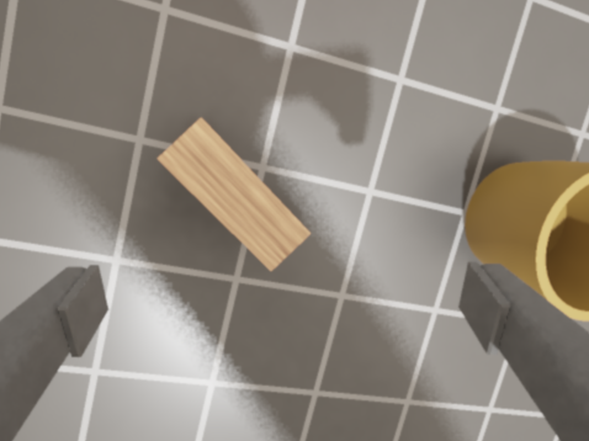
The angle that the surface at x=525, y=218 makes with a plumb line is 1°.
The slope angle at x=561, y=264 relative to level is 84°.
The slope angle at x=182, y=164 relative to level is 0°.
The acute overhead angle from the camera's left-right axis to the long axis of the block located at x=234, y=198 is 48°.
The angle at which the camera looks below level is 71°.
